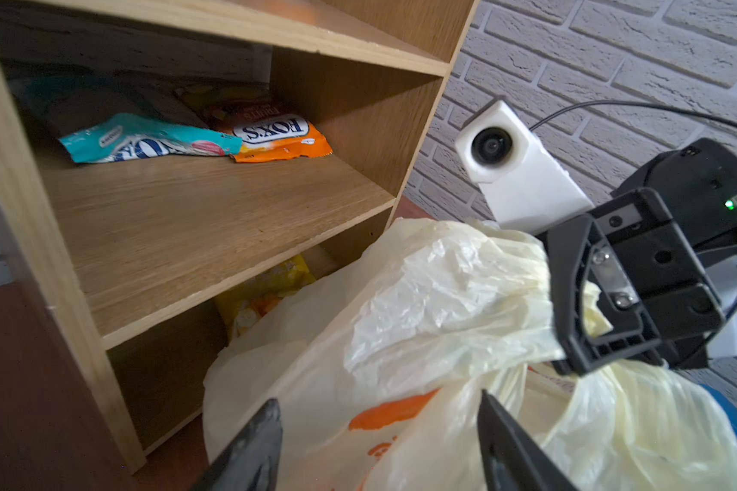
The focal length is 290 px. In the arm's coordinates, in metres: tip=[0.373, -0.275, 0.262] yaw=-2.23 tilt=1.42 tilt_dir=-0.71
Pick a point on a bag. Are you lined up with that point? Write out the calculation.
Bag: at (433, 328)
Where the gripper would land, going straight down: below the picture
Offset right in the picture ≈ 0.017 m
Offset up in the picture ≈ 0.023 m
Picture right, in the arm's axes = (cos(yaw), sin(yaw)) = (cos(-2.23), sin(-2.23)) = (-0.612, -0.790)
Picture up, in the arm's axes = (-sin(yaw), cos(yaw)) = (0.790, -0.612)
Move = offset right · picture right + offset up · picture up = 0.017 · (-0.612, -0.790) + 0.023 · (0.790, -0.612) = (0.008, -0.028) m
New position = tip + move = (0.373, -0.275) + (0.008, -0.028) = (0.381, -0.303) m
Length of the move = √(0.008² + (-0.028)²) = 0.029 m
Lined up (within 0.02 m)? 0.029 ≥ 0.02, so no
